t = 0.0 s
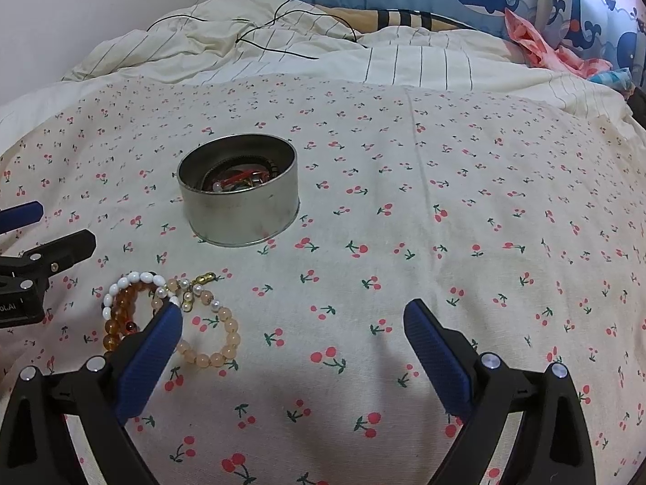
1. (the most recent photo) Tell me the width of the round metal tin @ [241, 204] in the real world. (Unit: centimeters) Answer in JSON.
{"estimate_cm": 8.3}
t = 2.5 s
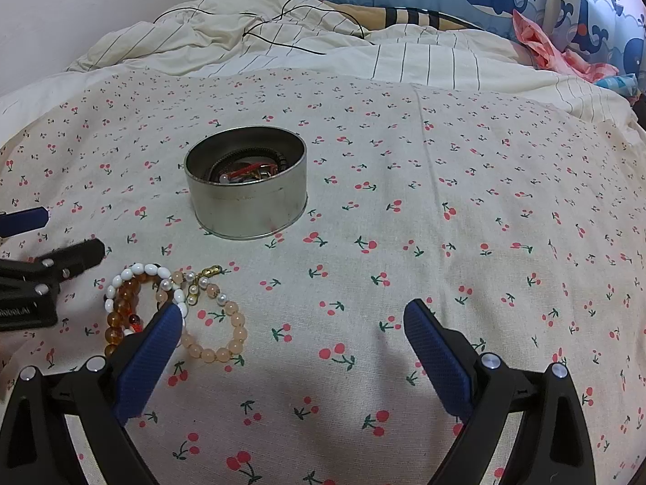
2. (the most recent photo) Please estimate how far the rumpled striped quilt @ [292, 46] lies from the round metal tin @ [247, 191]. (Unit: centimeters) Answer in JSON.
{"estimate_cm": 53.5}
